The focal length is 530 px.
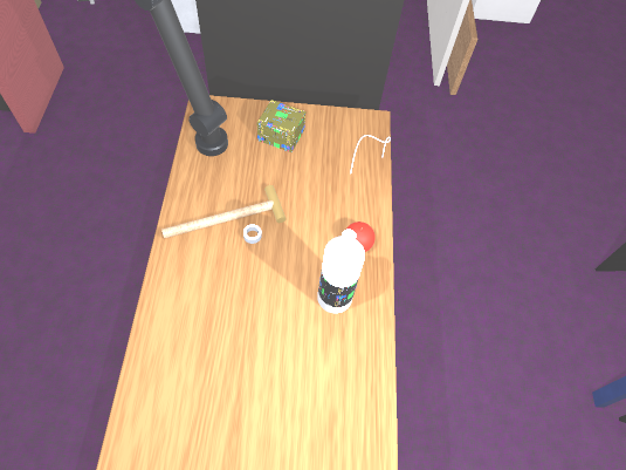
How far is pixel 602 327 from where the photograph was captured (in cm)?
229.8

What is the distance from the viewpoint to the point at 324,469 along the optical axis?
114.5cm

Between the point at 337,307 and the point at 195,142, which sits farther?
the point at 195,142

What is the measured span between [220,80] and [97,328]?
43.58 inches

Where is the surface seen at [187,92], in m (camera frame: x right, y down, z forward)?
(-0.325, -0.370, 1.371)

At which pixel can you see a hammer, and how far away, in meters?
[232,215], 1.416 meters

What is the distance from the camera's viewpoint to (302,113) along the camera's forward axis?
5.033 ft

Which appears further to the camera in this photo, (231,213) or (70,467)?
(70,467)

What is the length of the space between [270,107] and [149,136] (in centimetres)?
134.2

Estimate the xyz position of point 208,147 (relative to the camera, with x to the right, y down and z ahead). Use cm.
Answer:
(-29.7, -25.0, 151.1)

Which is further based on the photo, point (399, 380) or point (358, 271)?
point (399, 380)

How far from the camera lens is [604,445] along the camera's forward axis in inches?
80.92

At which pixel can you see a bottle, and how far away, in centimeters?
(341, 272), 112.2 centimeters

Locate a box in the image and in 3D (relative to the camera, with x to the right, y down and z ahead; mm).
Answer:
(281, 125), at (-90, -310, 1505)

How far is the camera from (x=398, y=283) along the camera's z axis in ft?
7.707

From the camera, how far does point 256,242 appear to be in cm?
140.3

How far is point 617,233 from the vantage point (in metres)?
2.545

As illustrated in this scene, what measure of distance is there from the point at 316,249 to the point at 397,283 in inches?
40.33

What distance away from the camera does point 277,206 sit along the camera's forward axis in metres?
1.434

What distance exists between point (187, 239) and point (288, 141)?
40.0cm
